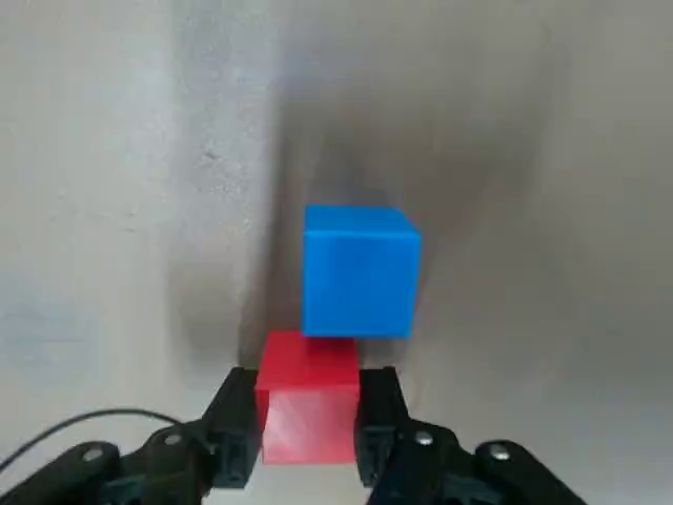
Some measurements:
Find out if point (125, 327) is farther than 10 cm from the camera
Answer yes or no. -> Yes
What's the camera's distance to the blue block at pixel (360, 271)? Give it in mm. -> 123
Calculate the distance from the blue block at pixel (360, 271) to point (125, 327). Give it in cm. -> 10.2
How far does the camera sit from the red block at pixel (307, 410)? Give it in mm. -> 126
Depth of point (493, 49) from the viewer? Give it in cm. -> 13.7
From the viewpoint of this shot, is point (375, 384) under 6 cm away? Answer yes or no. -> No
